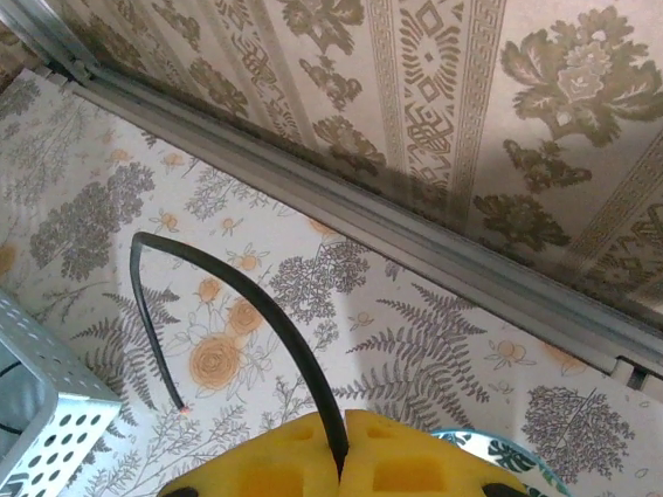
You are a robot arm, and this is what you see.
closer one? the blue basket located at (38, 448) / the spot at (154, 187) the blue basket located at (38, 448)
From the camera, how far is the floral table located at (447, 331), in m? 0.313 m
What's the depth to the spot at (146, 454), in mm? 321 mm
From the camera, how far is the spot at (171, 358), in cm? 34.5 cm
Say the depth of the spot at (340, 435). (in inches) 2.9 in
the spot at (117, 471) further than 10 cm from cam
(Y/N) Y
